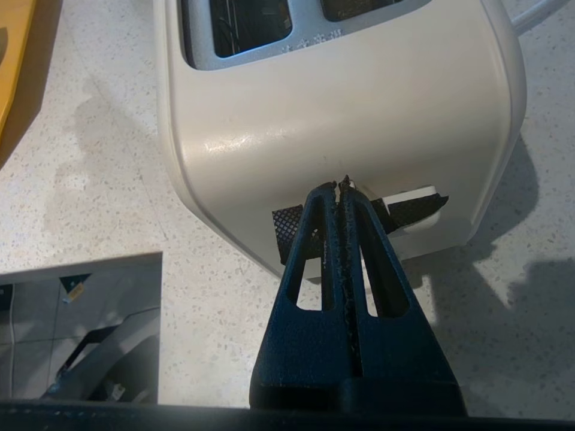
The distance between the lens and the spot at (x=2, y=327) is 1399 millimeters.
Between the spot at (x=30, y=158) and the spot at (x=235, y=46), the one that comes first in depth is the spot at (x=235, y=46).
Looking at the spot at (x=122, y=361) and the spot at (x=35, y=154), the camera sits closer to the spot at (x=35, y=154).
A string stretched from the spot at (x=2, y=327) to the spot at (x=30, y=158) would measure 1348 millimeters.
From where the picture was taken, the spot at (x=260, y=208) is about 140 millimeters away.
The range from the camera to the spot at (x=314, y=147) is 123 millimeters.
